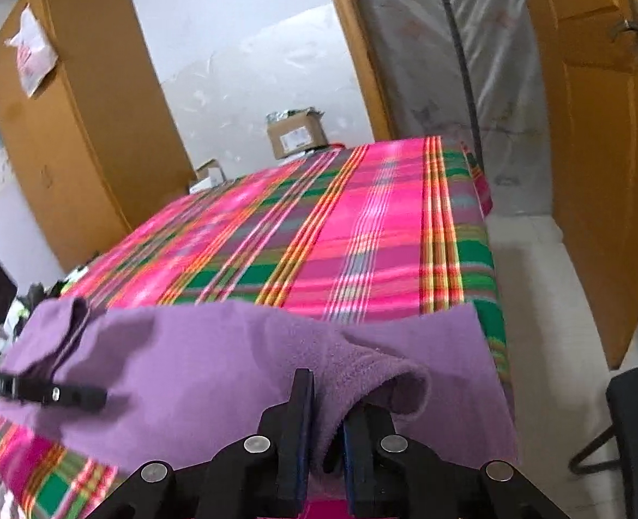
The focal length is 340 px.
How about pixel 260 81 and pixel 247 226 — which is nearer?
pixel 247 226

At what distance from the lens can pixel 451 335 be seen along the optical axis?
173mm

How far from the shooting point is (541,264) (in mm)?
1210

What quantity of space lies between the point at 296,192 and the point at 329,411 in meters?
0.461

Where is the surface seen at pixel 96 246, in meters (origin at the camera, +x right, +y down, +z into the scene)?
(-1.049, -0.083, 1.345)

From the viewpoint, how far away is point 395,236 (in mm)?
311

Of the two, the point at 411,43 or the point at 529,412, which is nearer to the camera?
the point at 529,412

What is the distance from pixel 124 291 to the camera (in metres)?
0.430

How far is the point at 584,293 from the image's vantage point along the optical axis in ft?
3.241

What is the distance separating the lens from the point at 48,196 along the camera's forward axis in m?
1.270

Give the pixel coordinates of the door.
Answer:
(599, 123)

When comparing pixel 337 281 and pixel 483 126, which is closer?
pixel 337 281

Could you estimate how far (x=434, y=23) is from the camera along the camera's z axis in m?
1.209

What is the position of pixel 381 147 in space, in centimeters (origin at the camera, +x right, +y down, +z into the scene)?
(11.9, -21.7, 62.0)

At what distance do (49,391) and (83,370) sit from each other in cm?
9.9

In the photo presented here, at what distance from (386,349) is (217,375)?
112mm

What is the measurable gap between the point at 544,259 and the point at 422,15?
1.230 meters

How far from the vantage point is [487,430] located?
12.3cm
